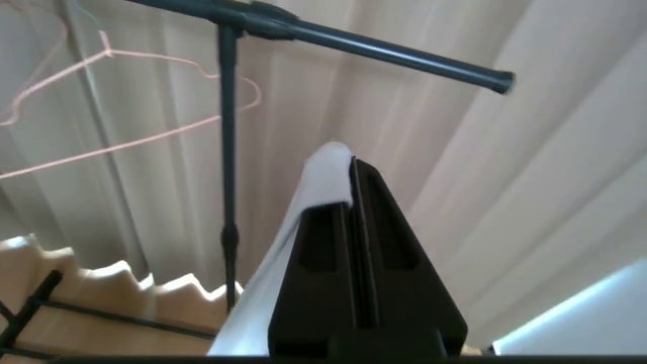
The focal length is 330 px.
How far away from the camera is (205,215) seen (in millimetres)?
1008

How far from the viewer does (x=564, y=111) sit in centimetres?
61.2

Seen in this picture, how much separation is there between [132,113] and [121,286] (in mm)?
879

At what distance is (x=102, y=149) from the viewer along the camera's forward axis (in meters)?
0.86

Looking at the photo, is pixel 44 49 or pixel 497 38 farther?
pixel 44 49

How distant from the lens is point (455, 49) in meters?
0.56

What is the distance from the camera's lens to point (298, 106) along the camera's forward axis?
0.70 meters

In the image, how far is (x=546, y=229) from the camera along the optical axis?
0.85 m

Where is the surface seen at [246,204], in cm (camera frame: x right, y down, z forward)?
(-22.3, 6.7, 96.3)

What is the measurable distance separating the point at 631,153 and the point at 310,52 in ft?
2.21

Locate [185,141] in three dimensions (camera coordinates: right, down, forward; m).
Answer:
(-0.333, -0.100, 0.798)

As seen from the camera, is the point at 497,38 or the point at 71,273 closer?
the point at 497,38

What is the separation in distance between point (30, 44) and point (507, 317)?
5.316 ft

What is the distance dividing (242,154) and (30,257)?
1172 millimetres

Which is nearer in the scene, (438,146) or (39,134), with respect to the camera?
(438,146)

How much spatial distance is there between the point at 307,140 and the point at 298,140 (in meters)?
0.02

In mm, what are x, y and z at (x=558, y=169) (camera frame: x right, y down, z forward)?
(516, -28, 710)

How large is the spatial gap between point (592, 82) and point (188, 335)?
1.41 m

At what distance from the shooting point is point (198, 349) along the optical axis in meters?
1.21

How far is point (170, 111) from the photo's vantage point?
2.507 feet

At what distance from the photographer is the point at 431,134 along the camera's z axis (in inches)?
27.58

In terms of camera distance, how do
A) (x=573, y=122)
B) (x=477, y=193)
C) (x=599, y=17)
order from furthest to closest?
(x=477, y=193), (x=573, y=122), (x=599, y=17)

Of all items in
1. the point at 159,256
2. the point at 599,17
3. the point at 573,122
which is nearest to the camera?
the point at 599,17
